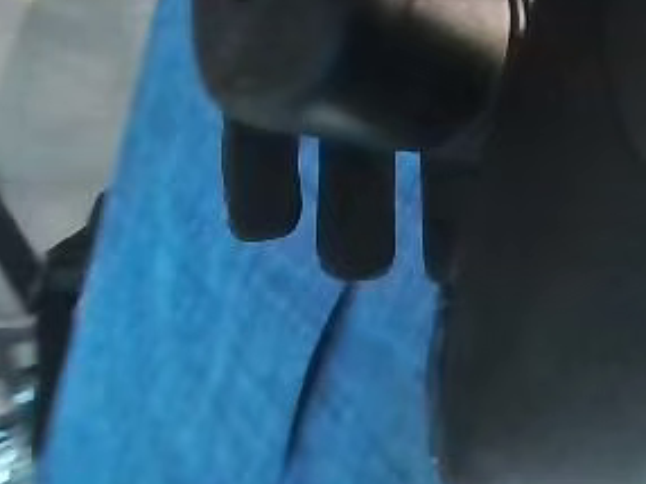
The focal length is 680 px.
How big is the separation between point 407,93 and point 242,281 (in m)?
0.30

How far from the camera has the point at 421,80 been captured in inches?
2.49

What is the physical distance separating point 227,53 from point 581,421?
0.05m

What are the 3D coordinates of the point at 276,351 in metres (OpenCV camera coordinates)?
(-0.020, 0.049, 0.327)

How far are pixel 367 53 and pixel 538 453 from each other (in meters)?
0.04

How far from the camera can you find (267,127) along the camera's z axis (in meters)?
0.07

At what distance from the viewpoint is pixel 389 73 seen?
6.2 centimetres

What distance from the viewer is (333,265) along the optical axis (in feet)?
0.49

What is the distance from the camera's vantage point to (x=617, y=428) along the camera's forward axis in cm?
6.3

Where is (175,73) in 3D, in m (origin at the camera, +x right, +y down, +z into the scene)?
(-0.097, -0.114, 0.468)

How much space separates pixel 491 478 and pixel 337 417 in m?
0.21

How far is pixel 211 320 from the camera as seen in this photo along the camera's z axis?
0.39 m

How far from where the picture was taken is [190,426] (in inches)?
15.38

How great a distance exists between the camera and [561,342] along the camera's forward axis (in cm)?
5.9

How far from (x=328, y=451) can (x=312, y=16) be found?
248mm

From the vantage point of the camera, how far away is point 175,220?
443 millimetres

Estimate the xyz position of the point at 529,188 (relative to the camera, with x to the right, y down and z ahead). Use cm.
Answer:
(1.7, -0.5, 5.6)
